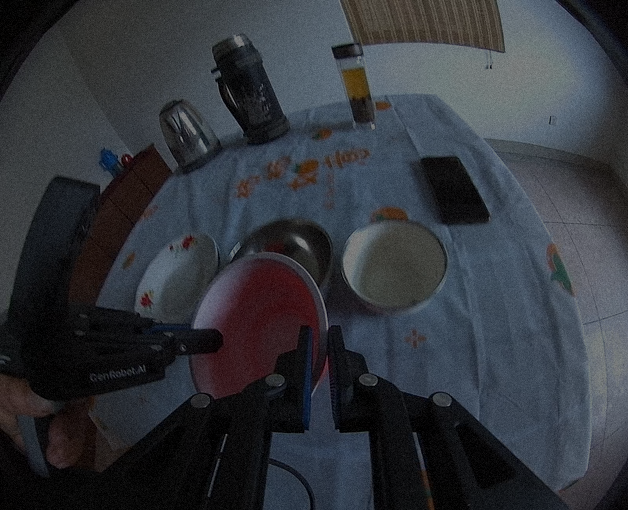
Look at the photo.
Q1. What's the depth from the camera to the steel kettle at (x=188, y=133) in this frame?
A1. 573 mm.

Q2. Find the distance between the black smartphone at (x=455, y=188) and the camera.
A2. 305 mm.

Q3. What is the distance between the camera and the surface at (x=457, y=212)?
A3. 281 mm.

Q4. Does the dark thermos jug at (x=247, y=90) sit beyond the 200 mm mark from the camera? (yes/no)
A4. Yes.

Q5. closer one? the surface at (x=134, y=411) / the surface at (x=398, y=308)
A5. The surface at (x=398, y=308).

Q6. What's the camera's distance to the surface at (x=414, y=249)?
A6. 251 mm.

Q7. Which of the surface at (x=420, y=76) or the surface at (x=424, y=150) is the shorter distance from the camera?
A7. The surface at (x=424, y=150).

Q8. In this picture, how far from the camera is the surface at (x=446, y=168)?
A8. 332 mm.

